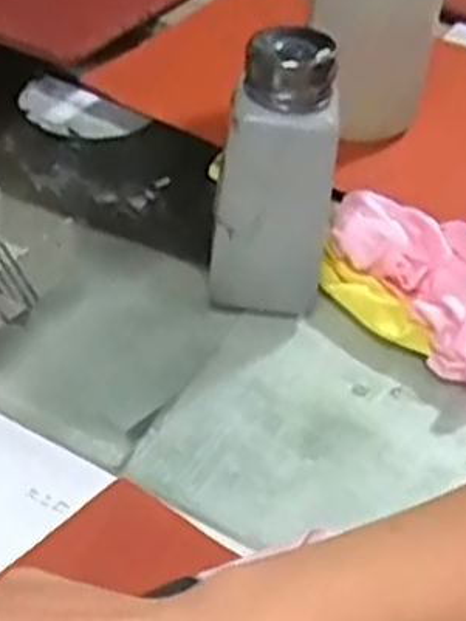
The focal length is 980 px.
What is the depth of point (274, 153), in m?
0.443
